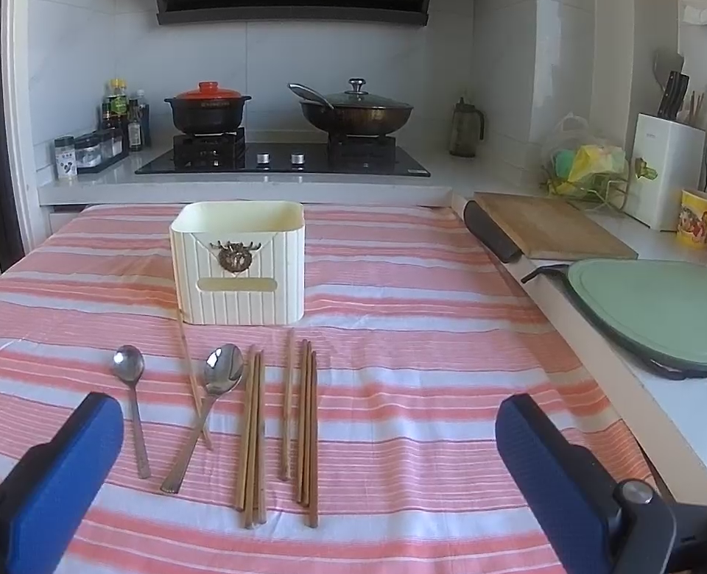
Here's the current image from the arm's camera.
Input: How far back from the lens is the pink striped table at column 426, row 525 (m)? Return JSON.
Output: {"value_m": 0.309}
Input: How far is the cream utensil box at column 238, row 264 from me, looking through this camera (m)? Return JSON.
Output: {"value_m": 0.514}
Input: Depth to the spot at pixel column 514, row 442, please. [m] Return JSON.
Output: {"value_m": 0.103}
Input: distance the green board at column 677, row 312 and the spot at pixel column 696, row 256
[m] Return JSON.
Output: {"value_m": 0.384}
